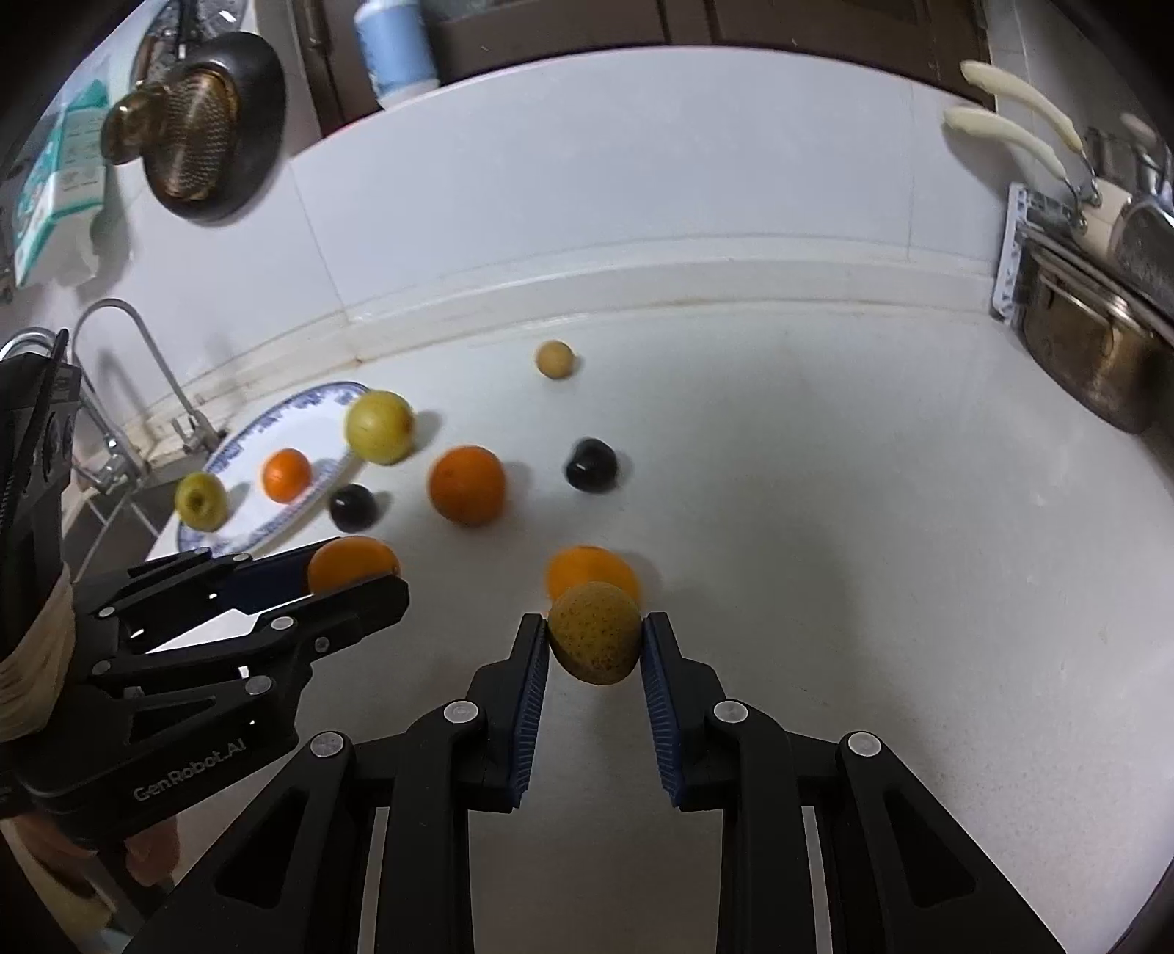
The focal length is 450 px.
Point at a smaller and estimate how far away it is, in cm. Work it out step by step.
Pixel: (593, 465)
Edges: (583, 490), (605, 443)
Size in the image = √((605 − 583)² + (490 − 443)²) = 52 px
Real size ≈ 2.6 cm
Depth = focal length × real size ÷ size in the image = 450 × 2.6 ÷ 52 = 22.5 cm
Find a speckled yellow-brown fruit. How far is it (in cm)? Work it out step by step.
Pixel: (593, 624)
Edges: (594, 582), (594, 684)
Size in the image = 684 − 582 = 102 px
Real size ≈ 2.6 cm
Depth = focal length × real size ÷ size in the image = 450 × 2.6 ÷ 102 = 11.5 cm
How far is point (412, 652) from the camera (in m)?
0.184
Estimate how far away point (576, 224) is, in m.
0.339
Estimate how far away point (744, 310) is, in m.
0.355
